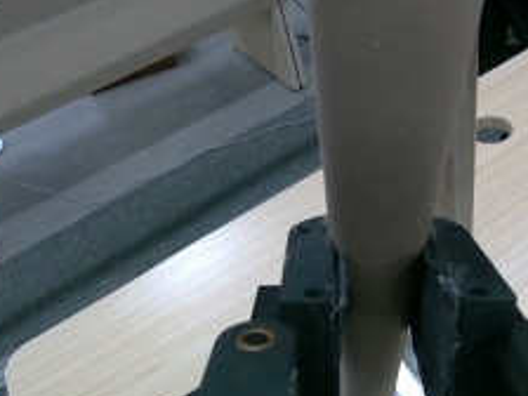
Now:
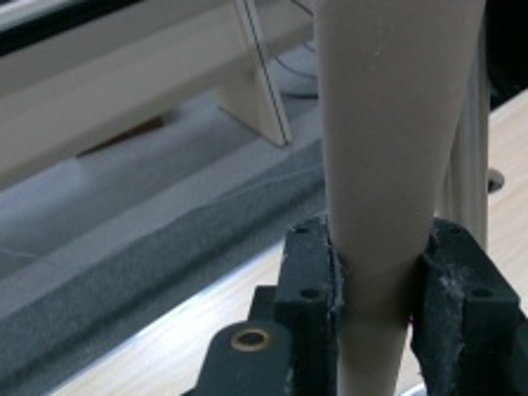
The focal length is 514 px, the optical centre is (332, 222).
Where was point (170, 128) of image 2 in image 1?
[185, 68]
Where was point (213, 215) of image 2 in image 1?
[226, 157]
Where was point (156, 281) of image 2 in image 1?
[170, 220]
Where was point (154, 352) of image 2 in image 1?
[168, 280]
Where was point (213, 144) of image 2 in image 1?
[227, 86]
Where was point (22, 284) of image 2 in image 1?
[40, 218]
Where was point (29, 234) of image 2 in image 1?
[46, 170]
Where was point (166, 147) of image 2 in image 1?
[180, 87]
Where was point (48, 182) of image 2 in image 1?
[63, 119]
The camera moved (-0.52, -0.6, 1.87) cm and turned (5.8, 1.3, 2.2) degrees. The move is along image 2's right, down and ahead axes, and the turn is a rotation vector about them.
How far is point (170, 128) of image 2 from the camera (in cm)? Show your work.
Match in image 1: (185, 68)
Lens distortion: small
Corrected for the turn = (185, 68) rotated by (-5.8, -1.3, -2.2) degrees = (171, 128)
Disparity in x = 171 - 170 = 1 px, too small to triangulate
Depth by eye: about 203.7 cm
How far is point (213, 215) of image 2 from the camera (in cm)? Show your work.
Match in image 1: (226, 157)
Lens distortion: small
Corrected for the turn = (226, 157) rotated by (-5.8, -1.3, -2.2) degrees = (213, 213)
Disparity in y = 213 - 215 = -2 px, too small to triangulate
Depth by eye: about 157.1 cm
